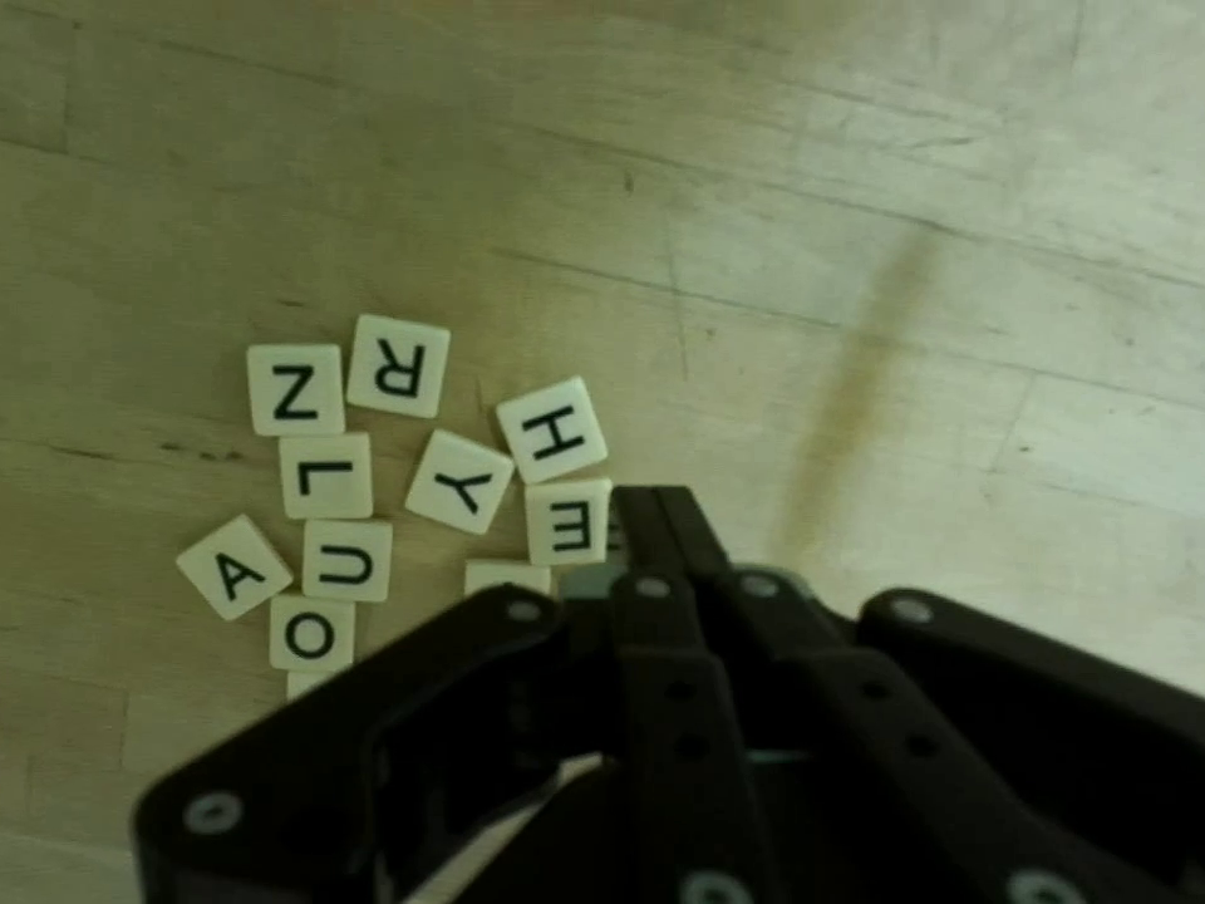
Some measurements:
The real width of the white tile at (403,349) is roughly 2 centimeters.
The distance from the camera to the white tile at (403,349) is 18 centimeters.
